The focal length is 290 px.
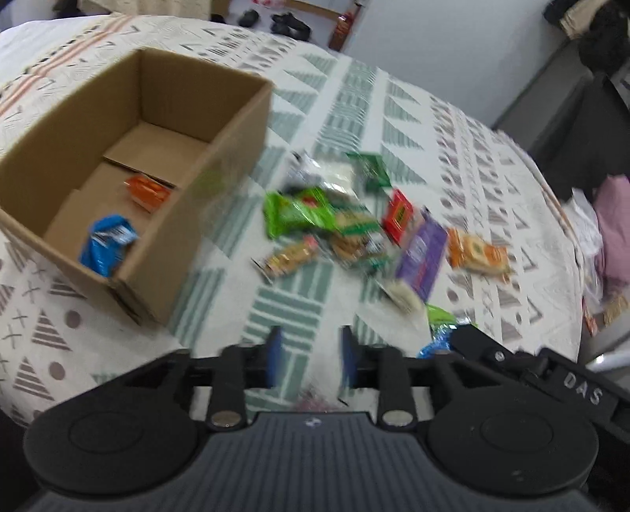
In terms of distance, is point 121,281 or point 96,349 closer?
point 121,281

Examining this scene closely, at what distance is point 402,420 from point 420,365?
0.035 meters

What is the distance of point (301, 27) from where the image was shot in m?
1.377

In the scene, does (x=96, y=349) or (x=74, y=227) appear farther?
(x=74, y=227)

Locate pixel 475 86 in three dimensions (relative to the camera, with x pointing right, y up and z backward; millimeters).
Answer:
(855, 924, -1156)

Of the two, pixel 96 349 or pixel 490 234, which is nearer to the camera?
pixel 96 349

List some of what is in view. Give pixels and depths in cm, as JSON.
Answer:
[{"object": "dark green packet", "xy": [372, 171], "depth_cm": 28.8}, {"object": "orange cracker pack", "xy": [478, 254], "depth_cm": 29.0}, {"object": "small brown bar", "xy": [289, 256], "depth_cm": 22.7}, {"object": "bright green bag", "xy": [299, 213], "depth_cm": 23.6}, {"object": "purple pack", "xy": [421, 256], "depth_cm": 25.4}, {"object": "red packet", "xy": [400, 217], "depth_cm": 28.6}]

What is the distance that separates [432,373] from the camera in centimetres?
8.4

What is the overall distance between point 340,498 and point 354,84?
1.740 ft

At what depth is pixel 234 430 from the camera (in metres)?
0.056

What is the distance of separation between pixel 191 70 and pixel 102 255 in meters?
0.169

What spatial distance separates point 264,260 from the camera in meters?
0.220

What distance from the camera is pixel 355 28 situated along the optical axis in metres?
1.183

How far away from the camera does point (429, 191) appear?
347 millimetres

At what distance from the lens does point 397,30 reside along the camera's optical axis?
1.064 meters

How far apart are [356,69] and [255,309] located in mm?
492

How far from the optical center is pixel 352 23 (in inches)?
51.07

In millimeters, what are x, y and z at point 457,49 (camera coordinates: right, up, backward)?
(717, 1050, -1026)
